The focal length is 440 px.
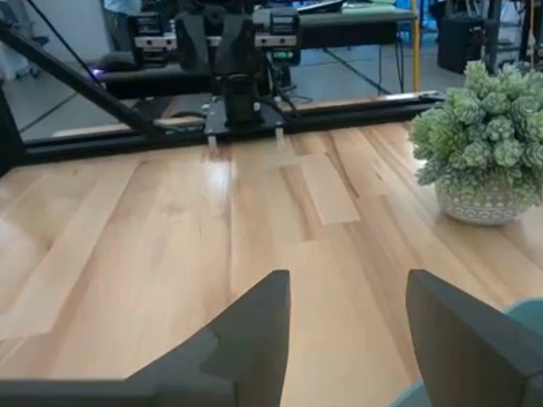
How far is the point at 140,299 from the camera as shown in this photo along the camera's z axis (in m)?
0.37

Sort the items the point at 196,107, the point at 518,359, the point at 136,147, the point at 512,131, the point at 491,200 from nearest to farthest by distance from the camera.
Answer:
the point at 518,359
the point at 512,131
the point at 491,200
the point at 136,147
the point at 196,107

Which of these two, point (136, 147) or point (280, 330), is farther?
point (136, 147)

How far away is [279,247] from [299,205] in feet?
0.29

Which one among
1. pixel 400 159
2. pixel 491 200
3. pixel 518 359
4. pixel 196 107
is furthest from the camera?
pixel 196 107

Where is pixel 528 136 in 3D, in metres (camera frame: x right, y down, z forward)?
(0.206, -0.053, 0.331)

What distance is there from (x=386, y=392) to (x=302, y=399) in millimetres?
51

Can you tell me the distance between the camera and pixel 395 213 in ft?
1.49

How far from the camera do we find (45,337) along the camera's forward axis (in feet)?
1.14

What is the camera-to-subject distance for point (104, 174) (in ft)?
2.13

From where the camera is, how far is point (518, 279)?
334mm

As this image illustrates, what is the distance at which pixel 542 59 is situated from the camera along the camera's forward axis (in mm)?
3972

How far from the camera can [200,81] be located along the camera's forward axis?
100.0cm

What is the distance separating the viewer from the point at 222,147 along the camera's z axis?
0.70 m

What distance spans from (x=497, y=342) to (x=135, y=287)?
363 mm

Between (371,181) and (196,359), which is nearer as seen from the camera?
(196,359)

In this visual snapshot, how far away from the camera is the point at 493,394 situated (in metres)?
0.06

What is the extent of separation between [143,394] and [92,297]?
1.258 feet

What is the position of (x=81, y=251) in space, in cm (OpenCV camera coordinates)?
(-19.0, 4.9, 45.9)

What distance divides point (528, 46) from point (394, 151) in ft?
14.09

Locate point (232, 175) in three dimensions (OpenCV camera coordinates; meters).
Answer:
(-0.050, -0.037, 0.593)

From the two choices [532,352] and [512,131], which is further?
[512,131]

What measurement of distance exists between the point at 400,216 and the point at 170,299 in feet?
0.79
